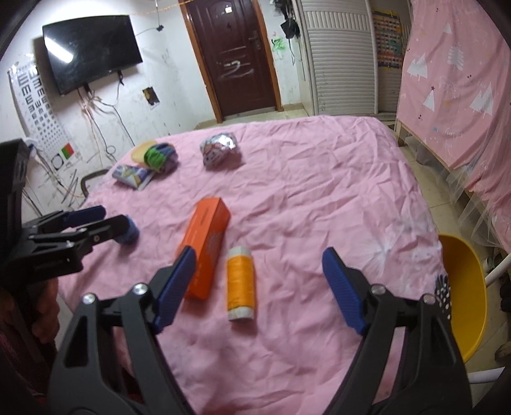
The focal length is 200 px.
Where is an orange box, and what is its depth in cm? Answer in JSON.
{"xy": [208, 246], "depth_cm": 14.8}
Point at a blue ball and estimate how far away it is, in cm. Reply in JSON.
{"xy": [129, 236], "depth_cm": 18.3}
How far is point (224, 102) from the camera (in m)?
2.375
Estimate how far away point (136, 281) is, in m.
0.151
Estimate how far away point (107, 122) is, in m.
0.962
